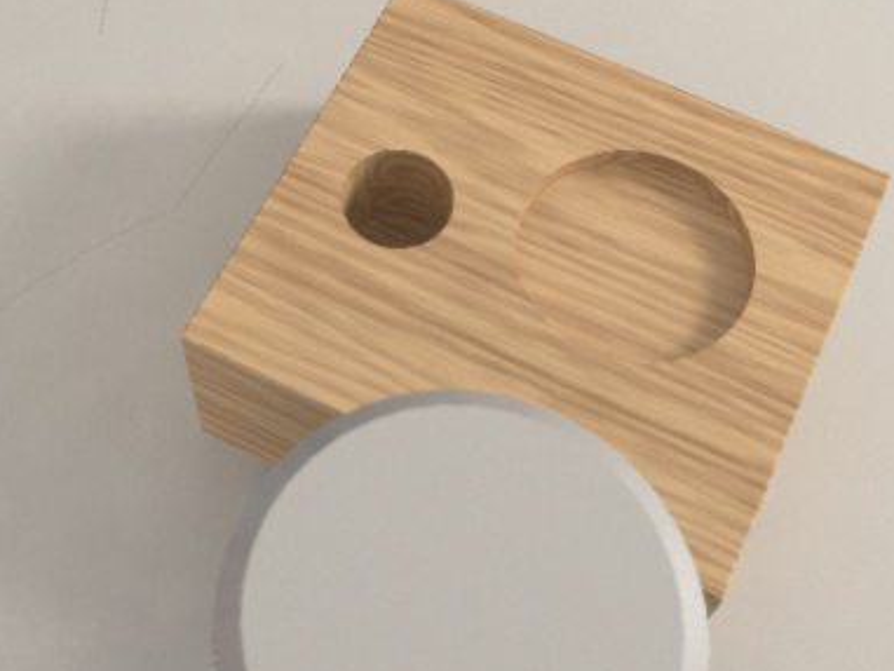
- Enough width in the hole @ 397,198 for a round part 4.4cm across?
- No
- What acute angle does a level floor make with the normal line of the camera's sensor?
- About 66°
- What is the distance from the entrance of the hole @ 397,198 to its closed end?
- About 2.9cm
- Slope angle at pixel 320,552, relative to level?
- About 0°
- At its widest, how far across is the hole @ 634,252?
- About 4.8cm
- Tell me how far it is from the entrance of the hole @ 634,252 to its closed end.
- About 0.5cm
